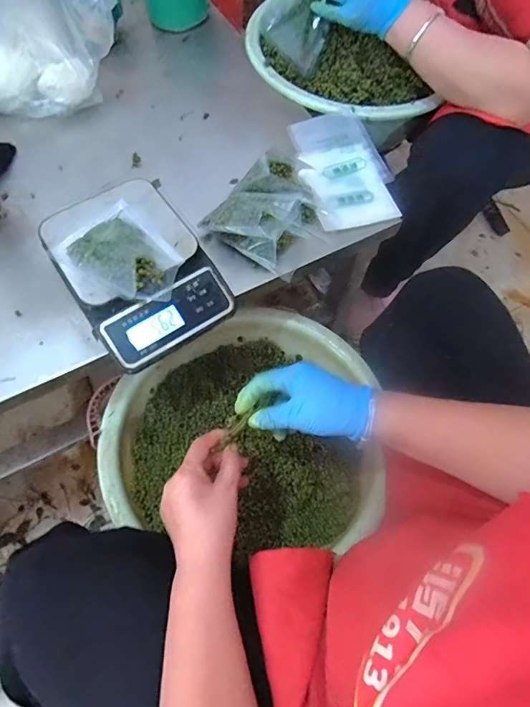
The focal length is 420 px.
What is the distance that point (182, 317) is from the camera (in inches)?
18.76

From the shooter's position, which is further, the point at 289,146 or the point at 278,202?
the point at 289,146

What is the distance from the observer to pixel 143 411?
623 mm

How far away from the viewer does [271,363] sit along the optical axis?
0.673 meters

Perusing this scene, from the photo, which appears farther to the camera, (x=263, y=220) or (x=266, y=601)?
(x=263, y=220)

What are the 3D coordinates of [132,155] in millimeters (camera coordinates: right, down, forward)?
(-193, -288, 610)

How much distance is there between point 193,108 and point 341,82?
234 mm

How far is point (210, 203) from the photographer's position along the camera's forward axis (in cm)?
57.3

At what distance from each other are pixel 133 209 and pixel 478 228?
3.220ft

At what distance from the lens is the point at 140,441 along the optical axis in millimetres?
599

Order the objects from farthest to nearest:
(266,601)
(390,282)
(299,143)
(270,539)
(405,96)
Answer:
(390,282) > (405,96) > (299,143) > (270,539) > (266,601)

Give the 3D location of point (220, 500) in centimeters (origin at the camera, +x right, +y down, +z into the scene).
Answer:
(-4.0, 13.5, 38.5)

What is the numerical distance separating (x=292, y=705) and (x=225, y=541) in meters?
0.132

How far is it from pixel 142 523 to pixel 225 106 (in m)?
0.622

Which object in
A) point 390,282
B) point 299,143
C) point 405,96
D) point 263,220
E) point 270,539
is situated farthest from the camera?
point 390,282

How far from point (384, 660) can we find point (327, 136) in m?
0.609

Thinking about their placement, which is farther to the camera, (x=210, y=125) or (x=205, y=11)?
(x=205, y=11)

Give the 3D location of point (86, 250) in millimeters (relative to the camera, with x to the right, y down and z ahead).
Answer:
(-188, -108, 441)

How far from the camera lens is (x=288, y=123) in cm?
63.9

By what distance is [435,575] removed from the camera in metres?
0.288

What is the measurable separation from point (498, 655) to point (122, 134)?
720mm

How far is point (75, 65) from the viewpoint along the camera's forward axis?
2.006 ft

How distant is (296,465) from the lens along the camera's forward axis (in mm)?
566
